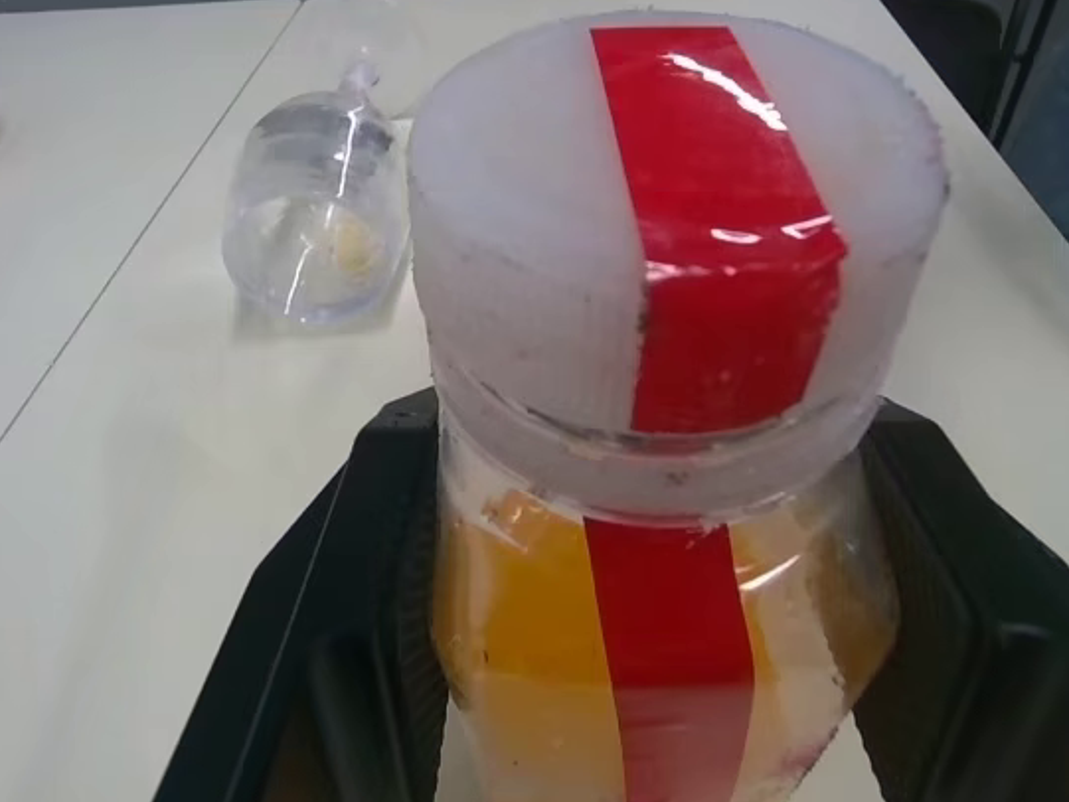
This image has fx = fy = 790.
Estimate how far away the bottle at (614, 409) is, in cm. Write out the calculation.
True size: about 3.5 cm
Endpoints: (441, 409), (874, 409)
Size in the image = 874 - 441 = 433 px
Depth = focal length * true size / size in the image = 790 * 3.5 / 433 = 6.4 cm
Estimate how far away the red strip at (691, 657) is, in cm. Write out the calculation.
True size: about 1.1 cm
Endpoints: (608, 670), (749, 649)
Size in the image = sqrt((749 - 608)^2 + (670 - 649)^2) = 143 px
Depth = focal length * true size / size in the image = 790 * 1.1 / 143 = 6.1 cm
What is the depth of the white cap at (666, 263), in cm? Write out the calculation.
True size: about 3.7 cm
Endpoints: (415, 263), (919, 263)
Size in the image = 919 - 415 = 504 px
Depth = focal length * true size / size in the image = 790 * 3.7 / 504 = 5.8 cm
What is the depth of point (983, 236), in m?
0.325
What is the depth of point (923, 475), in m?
0.070
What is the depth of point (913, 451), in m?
0.073
